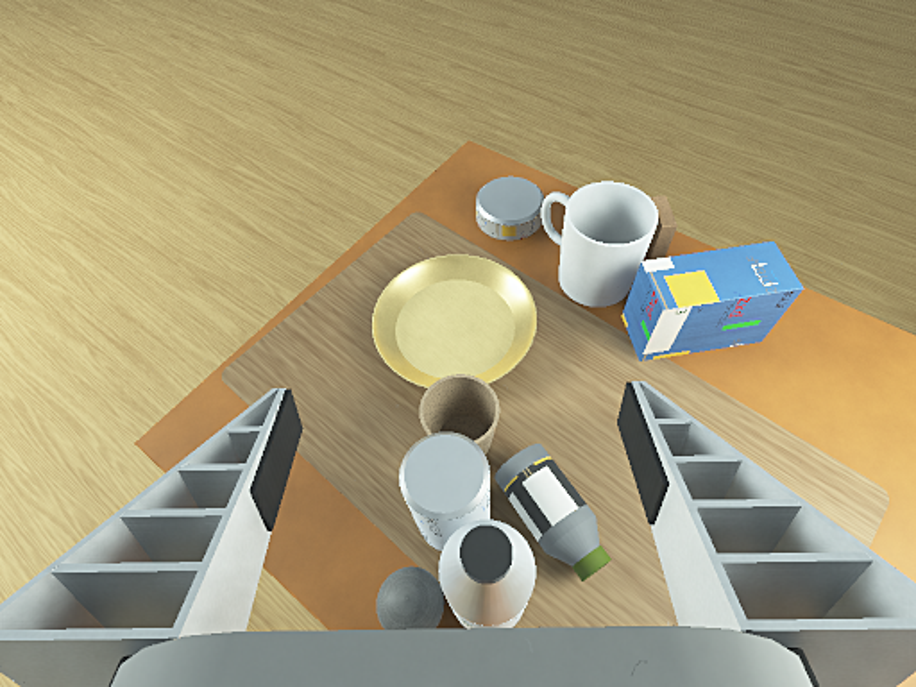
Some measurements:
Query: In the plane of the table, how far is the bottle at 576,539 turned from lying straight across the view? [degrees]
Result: around 58°
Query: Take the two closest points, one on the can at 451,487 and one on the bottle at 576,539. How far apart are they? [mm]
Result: around 13 millimeters
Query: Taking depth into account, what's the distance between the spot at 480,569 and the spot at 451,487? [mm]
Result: around 88 millimeters
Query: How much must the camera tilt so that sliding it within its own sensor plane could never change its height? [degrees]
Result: around 32°
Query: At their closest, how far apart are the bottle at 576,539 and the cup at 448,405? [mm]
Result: around 23 millimeters
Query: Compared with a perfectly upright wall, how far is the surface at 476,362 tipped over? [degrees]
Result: around 89°
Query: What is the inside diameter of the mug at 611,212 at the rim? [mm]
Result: around 85 millimeters
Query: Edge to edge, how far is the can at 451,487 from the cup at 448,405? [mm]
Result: around 6 millimeters
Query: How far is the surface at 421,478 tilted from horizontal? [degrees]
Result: around 0°
